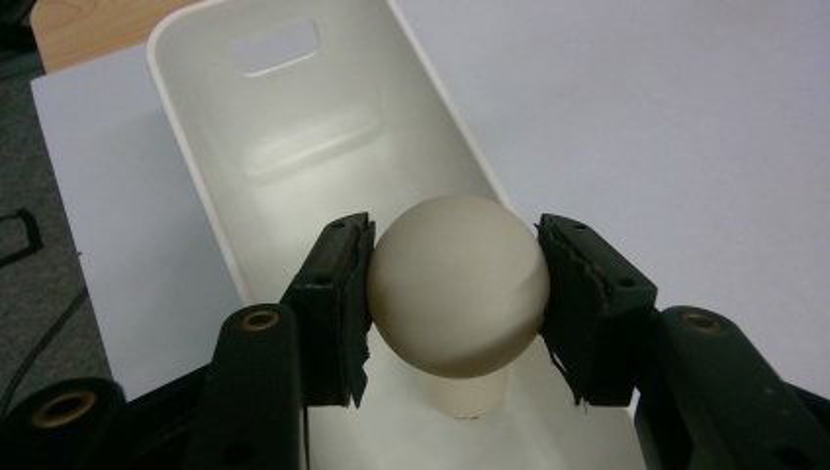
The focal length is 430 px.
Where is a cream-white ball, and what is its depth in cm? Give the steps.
Pixel: (457, 282)
Edge pixels: (368, 286), (549, 286)
Apparent size = 549 − 368 = 181 px
Real size ≈ 3.9 cm
Distance from the camera = focal length × real size / apparent size = 430 × 3.9 / 181 = 9.3 cm
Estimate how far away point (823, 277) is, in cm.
24.4
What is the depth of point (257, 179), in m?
0.244
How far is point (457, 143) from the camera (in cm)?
16.4
